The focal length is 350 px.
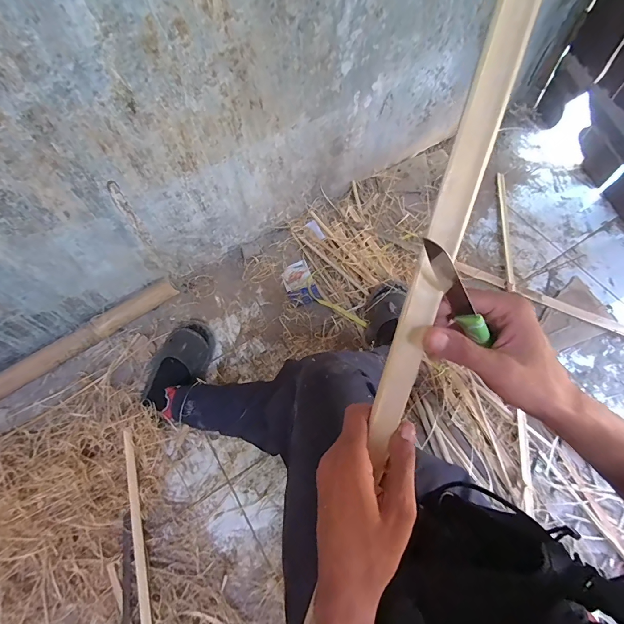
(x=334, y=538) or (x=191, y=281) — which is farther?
(x=191, y=281)

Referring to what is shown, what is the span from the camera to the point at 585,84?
1267 mm

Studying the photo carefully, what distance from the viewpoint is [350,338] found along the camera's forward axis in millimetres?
1018

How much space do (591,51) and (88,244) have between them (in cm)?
171.4

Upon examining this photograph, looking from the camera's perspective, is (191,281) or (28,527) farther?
(191,281)

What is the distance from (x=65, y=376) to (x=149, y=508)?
45.8cm

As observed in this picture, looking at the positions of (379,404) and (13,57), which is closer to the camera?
(379,404)

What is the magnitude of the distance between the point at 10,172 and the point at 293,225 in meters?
0.726

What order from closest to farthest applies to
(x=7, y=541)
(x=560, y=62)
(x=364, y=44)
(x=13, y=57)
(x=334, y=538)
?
(x=334, y=538)
(x=13, y=57)
(x=7, y=541)
(x=364, y=44)
(x=560, y=62)

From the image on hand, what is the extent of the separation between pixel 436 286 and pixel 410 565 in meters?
0.299

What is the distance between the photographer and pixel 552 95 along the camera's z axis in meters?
1.388

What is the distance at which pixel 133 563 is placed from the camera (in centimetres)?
76.8

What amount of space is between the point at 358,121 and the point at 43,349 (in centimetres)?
115.3

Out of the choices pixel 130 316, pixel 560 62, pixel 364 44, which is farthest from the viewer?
pixel 560 62

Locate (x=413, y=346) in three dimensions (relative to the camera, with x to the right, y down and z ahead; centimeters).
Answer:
(8.1, 2.8, 28.1)

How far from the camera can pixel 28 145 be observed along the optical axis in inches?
25.08

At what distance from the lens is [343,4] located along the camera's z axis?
29.85 inches

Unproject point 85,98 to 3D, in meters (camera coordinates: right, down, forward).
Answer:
(-0.406, -0.383, 0.628)

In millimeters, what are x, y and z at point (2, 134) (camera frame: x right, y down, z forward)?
(-535, -306, 603)

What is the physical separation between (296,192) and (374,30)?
0.459 meters

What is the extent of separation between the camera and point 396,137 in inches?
47.09

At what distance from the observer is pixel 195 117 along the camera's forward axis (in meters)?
0.763

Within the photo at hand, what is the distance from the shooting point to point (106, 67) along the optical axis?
0.611 m
